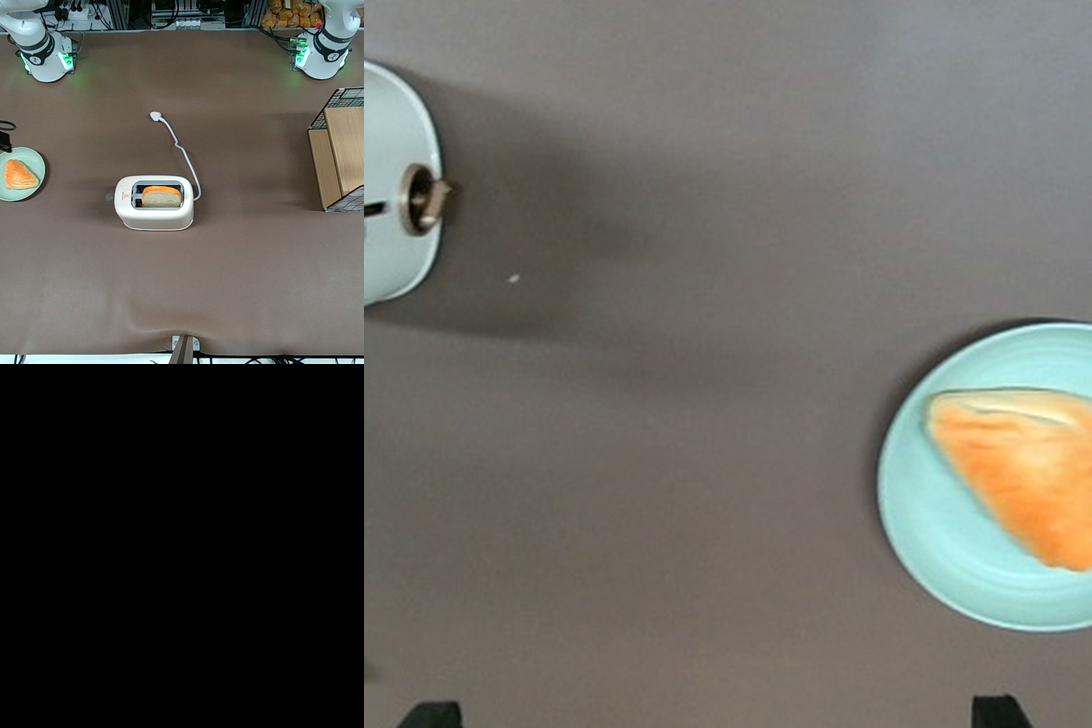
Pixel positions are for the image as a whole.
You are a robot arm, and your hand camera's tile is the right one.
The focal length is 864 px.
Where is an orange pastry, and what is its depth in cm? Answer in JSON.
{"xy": [1039, 474], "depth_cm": 48.3}
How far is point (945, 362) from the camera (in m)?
0.494
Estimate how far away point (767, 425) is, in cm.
53.8
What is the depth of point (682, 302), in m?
0.518
